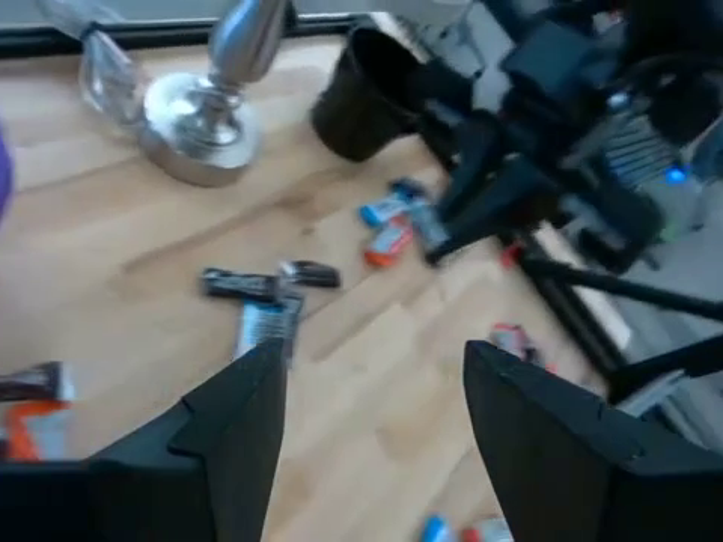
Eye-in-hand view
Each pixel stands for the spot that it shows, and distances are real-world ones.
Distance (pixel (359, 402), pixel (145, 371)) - 212 millimetres
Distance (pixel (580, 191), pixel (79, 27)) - 479 millimetres
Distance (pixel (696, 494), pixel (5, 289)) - 426 millimetres
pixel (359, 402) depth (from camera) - 496 millimetres
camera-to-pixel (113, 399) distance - 361 millimetres
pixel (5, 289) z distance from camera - 350 millimetres
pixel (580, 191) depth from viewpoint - 304 millimetres
